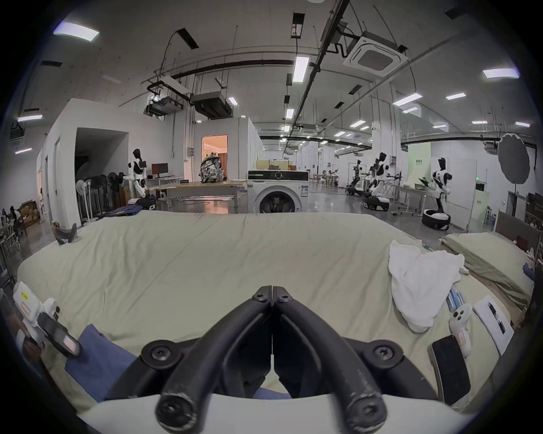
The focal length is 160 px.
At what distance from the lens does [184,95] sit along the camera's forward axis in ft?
12.783

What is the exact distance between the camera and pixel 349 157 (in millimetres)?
6492

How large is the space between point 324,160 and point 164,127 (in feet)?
23.046

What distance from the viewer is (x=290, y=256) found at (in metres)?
0.496

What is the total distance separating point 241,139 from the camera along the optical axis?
5784mm

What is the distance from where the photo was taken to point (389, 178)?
134.21 inches

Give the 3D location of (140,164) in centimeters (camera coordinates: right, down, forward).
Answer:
(-302.5, -122.0, 277.4)

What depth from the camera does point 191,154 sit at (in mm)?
5648

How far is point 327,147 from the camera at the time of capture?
6.857m

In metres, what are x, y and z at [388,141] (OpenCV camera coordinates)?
(4.608, -2.994, 4.775)

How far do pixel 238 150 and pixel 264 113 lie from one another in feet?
10.058

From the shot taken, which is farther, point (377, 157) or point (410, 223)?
point (377, 157)

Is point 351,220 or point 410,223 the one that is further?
point 410,223

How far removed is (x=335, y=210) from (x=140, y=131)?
6345 mm

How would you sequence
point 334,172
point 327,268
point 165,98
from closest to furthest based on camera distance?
1. point 327,268
2. point 165,98
3. point 334,172

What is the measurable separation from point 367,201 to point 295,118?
18.070 feet

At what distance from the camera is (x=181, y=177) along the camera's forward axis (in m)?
5.339

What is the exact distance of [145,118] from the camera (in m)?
3.587

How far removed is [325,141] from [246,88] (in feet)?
14.891

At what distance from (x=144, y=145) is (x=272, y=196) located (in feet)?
17.186

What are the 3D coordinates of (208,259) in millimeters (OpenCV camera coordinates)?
(-195, 132, 461)

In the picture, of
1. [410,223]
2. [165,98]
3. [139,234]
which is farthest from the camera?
[165,98]

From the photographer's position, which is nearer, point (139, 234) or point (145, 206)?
point (139, 234)
